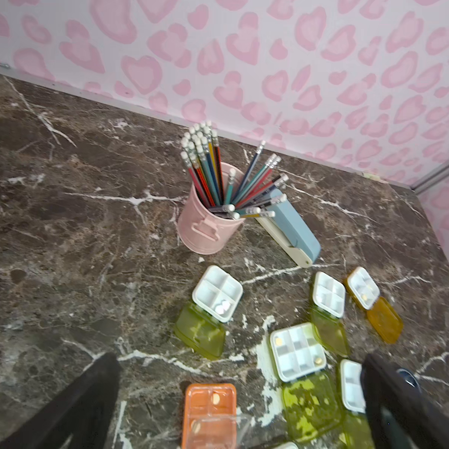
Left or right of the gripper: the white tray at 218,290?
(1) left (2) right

1

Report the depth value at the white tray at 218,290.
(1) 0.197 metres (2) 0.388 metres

2

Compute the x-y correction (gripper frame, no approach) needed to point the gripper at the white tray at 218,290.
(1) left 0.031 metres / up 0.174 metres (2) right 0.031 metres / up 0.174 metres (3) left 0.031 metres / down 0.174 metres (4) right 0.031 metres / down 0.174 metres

3

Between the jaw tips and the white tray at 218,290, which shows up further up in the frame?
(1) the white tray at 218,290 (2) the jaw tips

1

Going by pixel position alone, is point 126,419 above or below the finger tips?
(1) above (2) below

2

